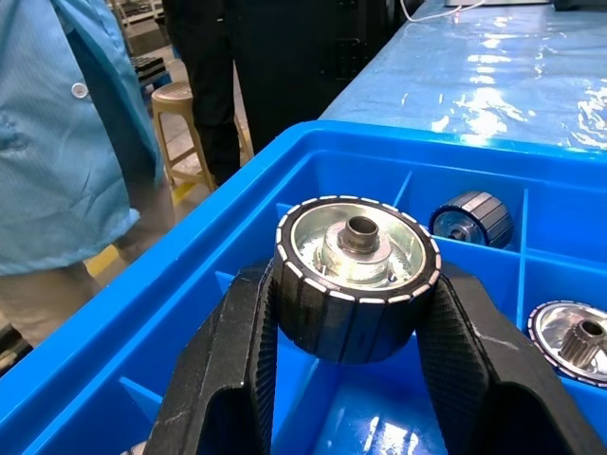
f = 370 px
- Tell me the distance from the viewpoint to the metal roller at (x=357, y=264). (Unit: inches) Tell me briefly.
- Somewhere near 3.0 inches.
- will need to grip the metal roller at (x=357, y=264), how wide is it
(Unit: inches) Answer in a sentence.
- It's about 1.3 inches across.
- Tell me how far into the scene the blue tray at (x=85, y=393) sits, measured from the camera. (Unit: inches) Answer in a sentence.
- It's about 4.1 inches away.
